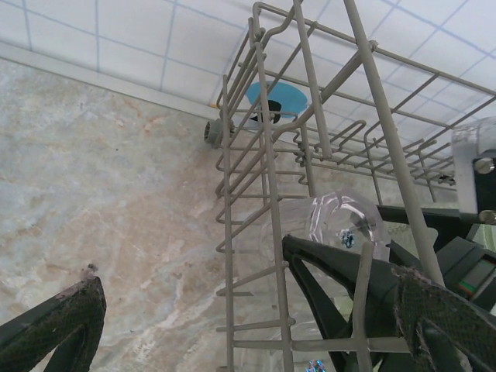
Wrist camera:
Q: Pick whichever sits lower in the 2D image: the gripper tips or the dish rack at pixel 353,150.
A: In the 2D image, the gripper tips appear lower than the dish rack at pixel 353,150.
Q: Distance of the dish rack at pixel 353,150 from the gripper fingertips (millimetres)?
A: About 407 millimetres straight-line.
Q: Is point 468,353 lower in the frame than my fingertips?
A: Yes.
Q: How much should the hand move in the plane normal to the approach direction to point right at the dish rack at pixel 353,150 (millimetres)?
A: Shift 158 millimetres right and 89 millimetres down.
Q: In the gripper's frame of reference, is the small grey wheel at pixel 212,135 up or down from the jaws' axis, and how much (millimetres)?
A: Go 35 millimetres down.
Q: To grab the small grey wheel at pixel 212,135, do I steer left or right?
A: Should be left.
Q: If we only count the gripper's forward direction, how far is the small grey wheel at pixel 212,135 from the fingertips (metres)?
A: Roughly 0.268 metres ahead of the tips.
